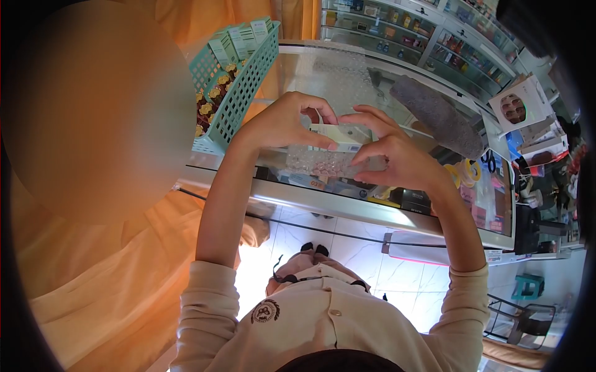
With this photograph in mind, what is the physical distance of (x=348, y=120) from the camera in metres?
0.236

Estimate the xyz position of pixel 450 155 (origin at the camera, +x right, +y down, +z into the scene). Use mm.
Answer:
(624, -191, 603)

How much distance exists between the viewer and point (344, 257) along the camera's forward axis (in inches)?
48.46

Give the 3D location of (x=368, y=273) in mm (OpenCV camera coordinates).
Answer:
(460, 504, 1197)

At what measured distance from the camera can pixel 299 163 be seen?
277 mm

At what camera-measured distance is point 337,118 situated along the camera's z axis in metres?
0.248

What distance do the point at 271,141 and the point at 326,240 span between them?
110.8 cm

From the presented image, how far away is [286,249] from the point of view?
1241mm

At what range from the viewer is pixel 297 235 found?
50.43 inches

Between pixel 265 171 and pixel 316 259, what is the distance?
953 millimetres

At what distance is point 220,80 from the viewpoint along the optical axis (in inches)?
9.77

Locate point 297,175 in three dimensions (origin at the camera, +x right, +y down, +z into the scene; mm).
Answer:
(-8, -44, 331)

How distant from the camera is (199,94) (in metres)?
0.243

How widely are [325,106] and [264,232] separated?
103.5 cm

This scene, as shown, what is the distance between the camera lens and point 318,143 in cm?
23.6
